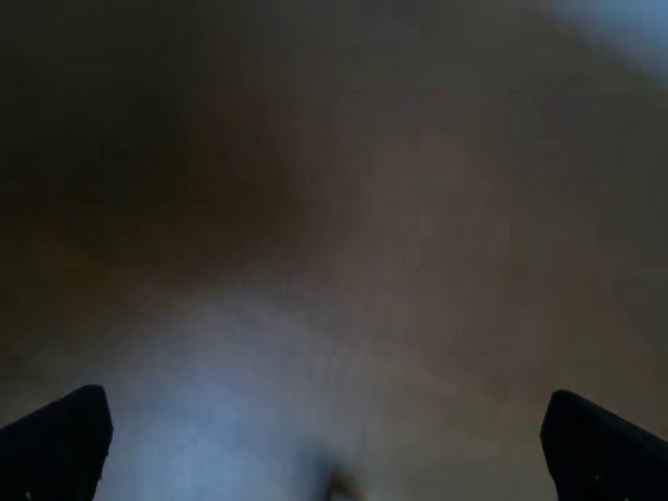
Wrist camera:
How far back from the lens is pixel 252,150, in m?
About 0.337 m.
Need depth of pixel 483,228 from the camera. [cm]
About 39.9 cm from the camera.
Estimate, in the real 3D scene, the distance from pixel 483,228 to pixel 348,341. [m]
About 0.161 m.
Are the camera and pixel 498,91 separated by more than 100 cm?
No.
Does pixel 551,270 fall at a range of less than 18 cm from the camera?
No.
